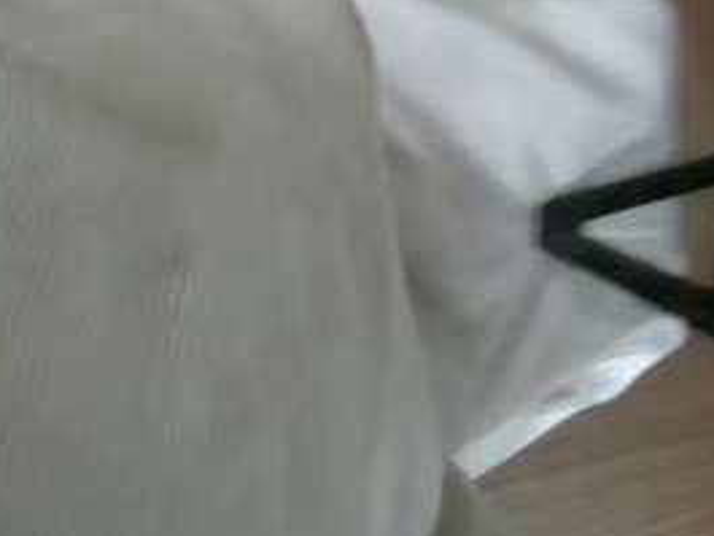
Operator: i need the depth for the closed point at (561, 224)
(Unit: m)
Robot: Looks like 0.296 meters.
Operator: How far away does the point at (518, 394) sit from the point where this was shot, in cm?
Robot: Its depth is about 30.9 centimeters.
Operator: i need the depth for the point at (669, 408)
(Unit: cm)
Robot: The camera is 36.1 centimeters from the point at (669, 408).
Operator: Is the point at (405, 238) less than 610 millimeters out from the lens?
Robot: Yes
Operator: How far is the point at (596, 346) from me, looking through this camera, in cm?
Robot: Depth: 32.9 centimeters.
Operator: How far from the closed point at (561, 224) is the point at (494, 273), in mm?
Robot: Looks like 28 millimeters.
